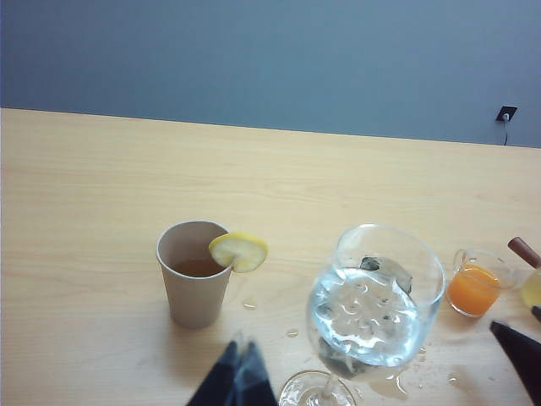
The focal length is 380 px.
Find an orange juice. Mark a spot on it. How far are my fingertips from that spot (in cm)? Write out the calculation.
Where the fingertips would meet: at (240, 357), depth ≈ 9.5 cm
Orange juice: at (474, 288), depth ≈ 44.0 cm
Ahead = object depth - fingertip depth = 44.0 - 9.5 = 34.5 cm
Right of the fingertips ≈ 23.4 cm
Down from the fingertips ≈ 5.8 cm
Total distance = √(ahead² + right² + down²) = √(34.5² + 23.4² + 5.8²) = 42.1 cm
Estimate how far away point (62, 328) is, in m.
0.37
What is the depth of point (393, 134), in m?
1.94
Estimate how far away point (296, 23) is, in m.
1.52
